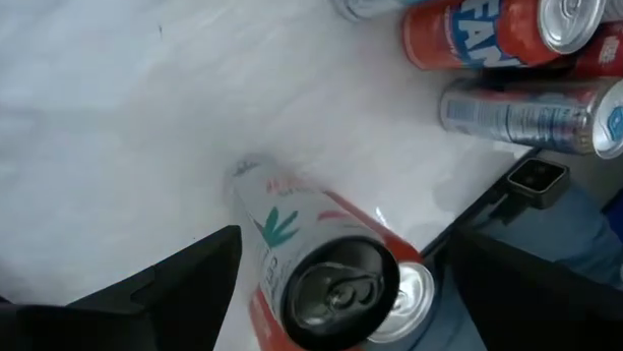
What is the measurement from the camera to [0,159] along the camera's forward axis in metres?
0.202

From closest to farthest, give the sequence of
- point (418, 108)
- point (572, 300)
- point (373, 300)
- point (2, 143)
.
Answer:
point (572, 300) < point (373, 300) < point (2, 143) < point (418, 108)

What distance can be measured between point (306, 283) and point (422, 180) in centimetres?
24.4

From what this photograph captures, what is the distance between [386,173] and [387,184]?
0.038ft

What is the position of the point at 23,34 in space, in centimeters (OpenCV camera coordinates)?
(-16.7, -8.2, 19.1)

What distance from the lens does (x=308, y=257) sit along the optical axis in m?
0.127

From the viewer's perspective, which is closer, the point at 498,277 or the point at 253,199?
the point at 498,277

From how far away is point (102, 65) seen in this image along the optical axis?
20.9 cm

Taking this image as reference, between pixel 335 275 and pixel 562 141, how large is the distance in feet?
0.645

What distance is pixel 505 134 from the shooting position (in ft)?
0.866

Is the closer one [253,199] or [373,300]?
[373,300]

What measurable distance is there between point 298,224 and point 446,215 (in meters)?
0.270

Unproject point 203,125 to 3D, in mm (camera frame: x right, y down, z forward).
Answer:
(-79, -36, 242)

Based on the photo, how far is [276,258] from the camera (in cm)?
13.7

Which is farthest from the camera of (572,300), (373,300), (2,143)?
(2,143)

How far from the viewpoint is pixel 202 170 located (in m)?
0.250

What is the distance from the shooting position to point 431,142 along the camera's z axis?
332 mm

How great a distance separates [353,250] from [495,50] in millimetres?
165

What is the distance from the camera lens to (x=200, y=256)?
0.078m

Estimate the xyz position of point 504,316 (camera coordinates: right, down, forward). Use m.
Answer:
(0.047, 0.034, 0.078)

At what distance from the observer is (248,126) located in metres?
0.254

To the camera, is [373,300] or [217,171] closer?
[373,300]

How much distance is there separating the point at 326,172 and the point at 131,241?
16.4cm
